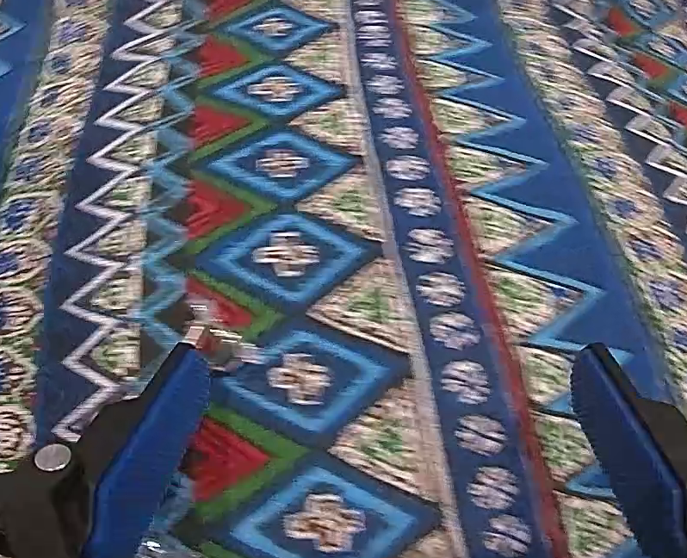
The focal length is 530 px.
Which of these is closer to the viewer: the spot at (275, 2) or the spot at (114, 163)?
The spot at (114, 163), by the look of it.
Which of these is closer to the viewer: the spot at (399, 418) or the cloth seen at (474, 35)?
The spot at (399, 418), by the look of it.
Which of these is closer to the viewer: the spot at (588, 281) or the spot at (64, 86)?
The spot at (588, 281), by the look of it.
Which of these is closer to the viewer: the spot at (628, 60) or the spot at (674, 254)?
The spot at (674, 254), by the look of it.
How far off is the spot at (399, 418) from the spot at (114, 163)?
About 12.1 cm, straight-line.
